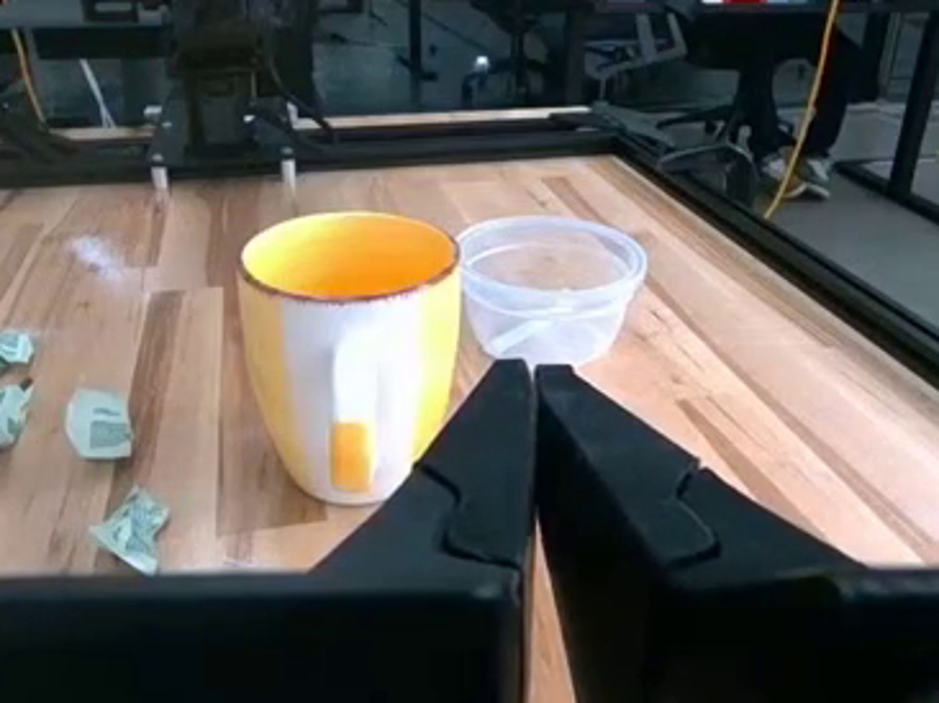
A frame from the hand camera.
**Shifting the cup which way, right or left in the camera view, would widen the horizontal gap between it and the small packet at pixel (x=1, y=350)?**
right

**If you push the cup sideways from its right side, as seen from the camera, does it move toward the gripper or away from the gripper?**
away from the gripper

